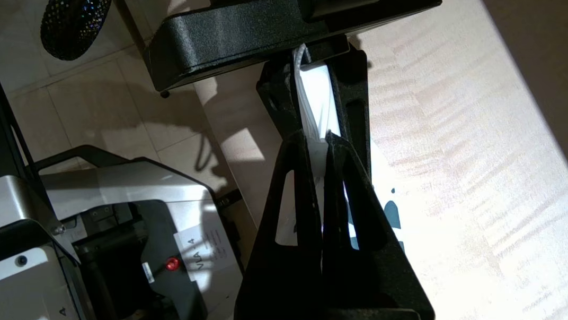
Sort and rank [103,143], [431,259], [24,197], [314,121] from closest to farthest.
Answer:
1. [314,121]
2. [431,259]
3. [24,197]
4. [103,143]

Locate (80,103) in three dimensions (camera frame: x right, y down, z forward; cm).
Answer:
(-60.4, -16.9, 100.7)

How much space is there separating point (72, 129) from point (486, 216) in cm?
108.2

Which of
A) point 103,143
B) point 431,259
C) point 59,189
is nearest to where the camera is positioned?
point 431,259

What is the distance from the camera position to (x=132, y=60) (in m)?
1.042

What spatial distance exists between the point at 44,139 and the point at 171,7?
0.963 meters

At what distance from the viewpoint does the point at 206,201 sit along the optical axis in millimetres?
732

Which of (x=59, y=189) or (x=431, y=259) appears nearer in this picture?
(x=431, y=259)

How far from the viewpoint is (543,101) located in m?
0.242

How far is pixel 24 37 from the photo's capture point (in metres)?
1.024

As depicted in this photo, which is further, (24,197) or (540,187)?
(24,197)

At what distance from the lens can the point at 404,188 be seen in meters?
0.226

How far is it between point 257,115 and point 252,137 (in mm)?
15

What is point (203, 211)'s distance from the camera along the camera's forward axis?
0.729m

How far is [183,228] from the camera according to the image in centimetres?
72.1

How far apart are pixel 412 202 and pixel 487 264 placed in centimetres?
6.5

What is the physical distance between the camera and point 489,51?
0.243 metres

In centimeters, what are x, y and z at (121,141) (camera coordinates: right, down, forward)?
(-47.8, -5.5, 100.2)

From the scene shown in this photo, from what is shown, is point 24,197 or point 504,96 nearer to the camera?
point 504,96

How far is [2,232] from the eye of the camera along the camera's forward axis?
1.206 feet

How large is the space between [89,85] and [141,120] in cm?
19.2

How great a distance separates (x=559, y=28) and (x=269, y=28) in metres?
0.259

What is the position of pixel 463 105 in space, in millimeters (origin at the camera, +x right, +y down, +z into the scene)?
(126, -38, 237)
